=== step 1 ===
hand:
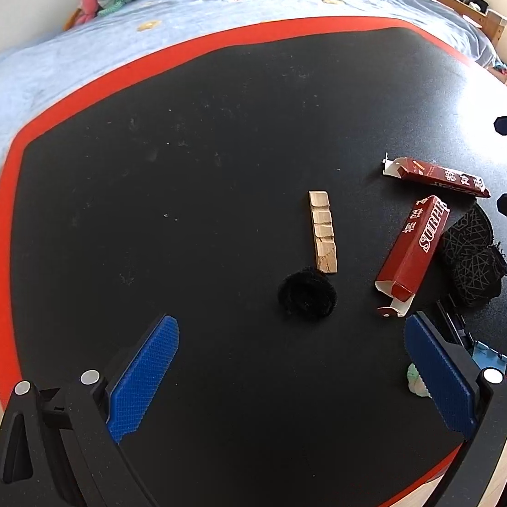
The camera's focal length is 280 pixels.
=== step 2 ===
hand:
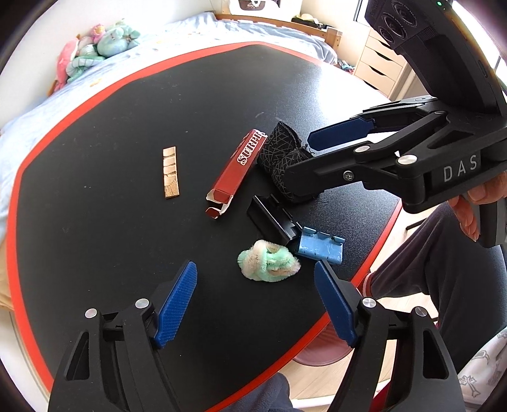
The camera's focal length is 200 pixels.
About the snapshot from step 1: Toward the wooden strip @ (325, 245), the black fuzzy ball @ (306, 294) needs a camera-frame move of 1.2 cm to the right, 2.5 cm up and 2.8 cm forward.
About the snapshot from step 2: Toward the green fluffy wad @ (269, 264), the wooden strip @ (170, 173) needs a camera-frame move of 8.3 cm to the right, 6.7 cm down and 4.1 cm back.
